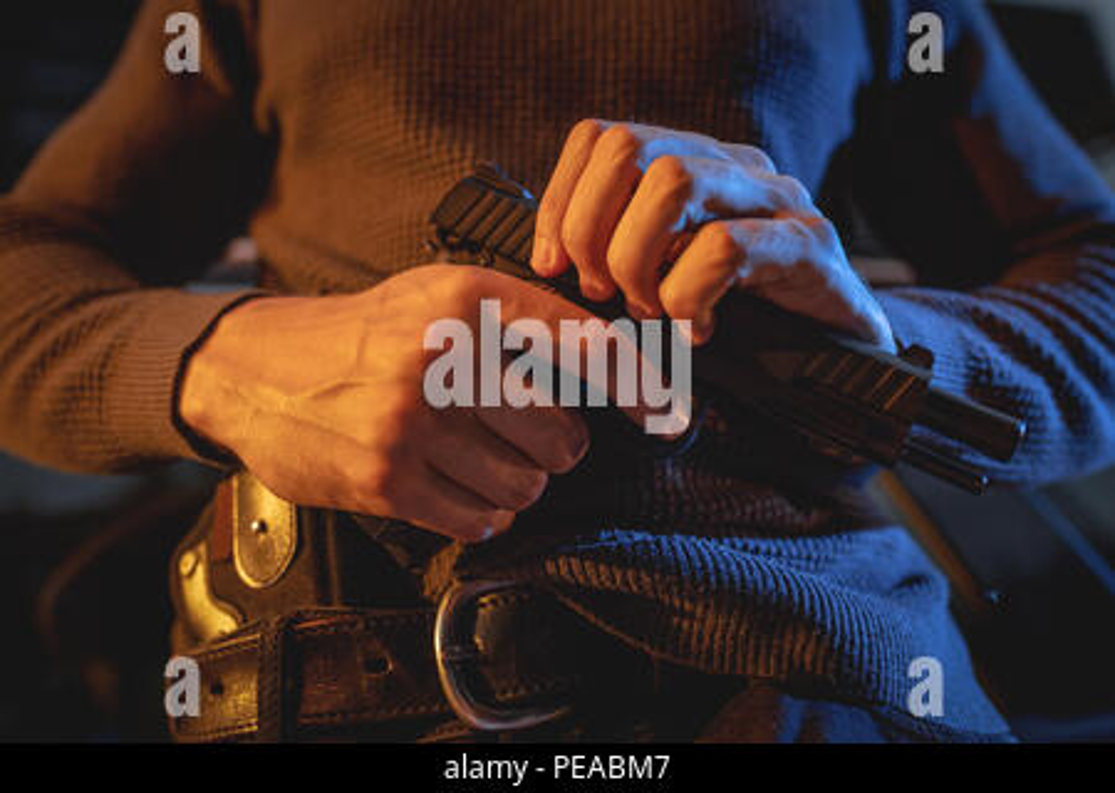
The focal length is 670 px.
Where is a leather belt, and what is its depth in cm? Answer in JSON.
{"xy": [405, 667], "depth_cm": 28.9}
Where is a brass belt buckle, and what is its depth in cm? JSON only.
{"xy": [464, 655], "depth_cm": 28.2}
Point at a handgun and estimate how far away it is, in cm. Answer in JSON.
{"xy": [766, 353], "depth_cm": 26.0}
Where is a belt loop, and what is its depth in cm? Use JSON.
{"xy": [273, 682], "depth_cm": 28.3}
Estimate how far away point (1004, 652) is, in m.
0.402
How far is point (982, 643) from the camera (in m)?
0.406
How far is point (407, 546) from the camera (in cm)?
29.4
